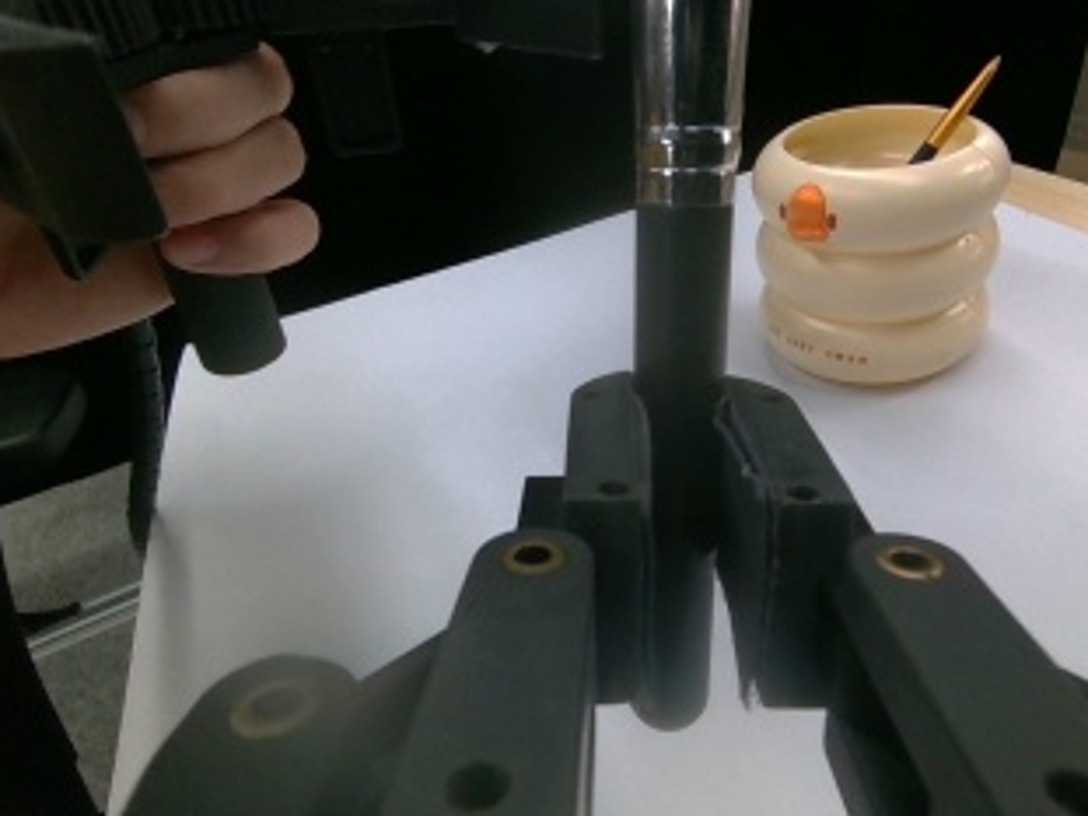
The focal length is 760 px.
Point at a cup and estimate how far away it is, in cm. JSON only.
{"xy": [879, 236], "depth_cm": 29.0}
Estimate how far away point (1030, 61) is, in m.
1.114
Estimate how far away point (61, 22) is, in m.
0.131
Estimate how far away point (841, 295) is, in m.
0.311
